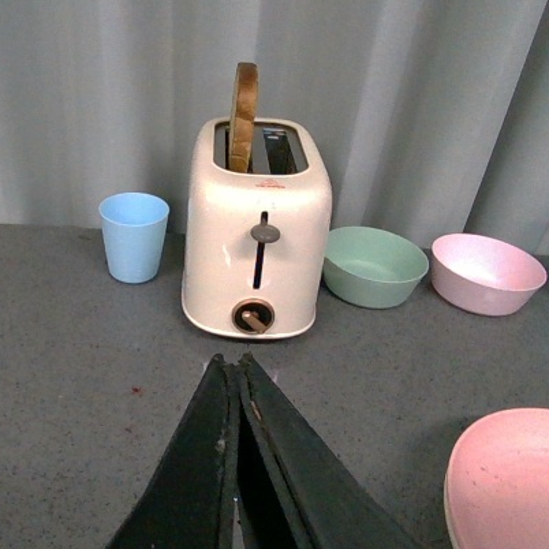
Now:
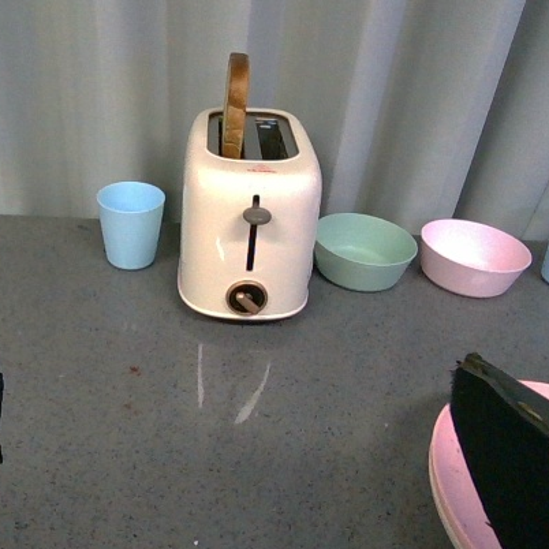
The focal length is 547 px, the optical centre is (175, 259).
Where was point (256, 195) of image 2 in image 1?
[264, 212]
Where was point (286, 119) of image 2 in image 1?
[294, 130]
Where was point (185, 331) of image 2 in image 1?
[188, 349]
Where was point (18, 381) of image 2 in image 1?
[16, 402]
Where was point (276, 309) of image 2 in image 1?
[283, 328]
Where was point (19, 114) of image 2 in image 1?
[21, 121]
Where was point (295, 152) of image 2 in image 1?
[304, 165]
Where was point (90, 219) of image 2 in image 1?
[92, 229]
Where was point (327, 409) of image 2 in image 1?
[336, 434]
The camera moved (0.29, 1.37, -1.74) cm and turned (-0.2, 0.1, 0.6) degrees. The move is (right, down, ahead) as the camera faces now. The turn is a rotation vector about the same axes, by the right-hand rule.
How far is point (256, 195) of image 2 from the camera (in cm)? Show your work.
Same point in image 1: (264, 212)
Lens distortion: small
Without the rotation = (264, 212) rotated by (0.2, -0.1, -0.6) degrees = (263, 209)
Disparity in y = 209 - 195 = 14 px
Pixels from centre = 209 - 259 = -50 px
Depth = (focal length × move down - pixels from centre × move ahead) / disparity = (547 × 1.37 - (-50) × (-1.74)) / 14 = (749.39 - 87) / 14 = 662.39 / 14 = 47.3 cm
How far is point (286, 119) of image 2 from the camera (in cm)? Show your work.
Same point in image 1: (294, 130)
Lens distortion: small
Without the rotation = (294, 130) rotated by (0.2, -0.1, -0.6) degrees = (292, 127)
Disparity in y = 127 - 119 = 8 px, too small to triangulate
Depth ≈ 63.6 cm
